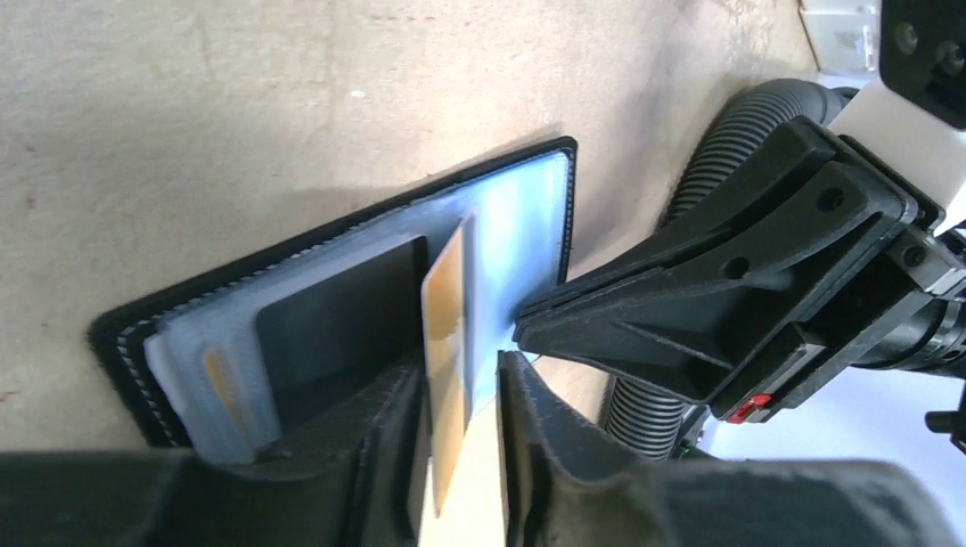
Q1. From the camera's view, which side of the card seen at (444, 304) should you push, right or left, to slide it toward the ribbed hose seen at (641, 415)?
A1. Left

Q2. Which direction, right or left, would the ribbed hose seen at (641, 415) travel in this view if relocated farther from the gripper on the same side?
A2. Right

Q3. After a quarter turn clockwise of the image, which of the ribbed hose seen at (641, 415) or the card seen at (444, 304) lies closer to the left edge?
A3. The ribbed hose

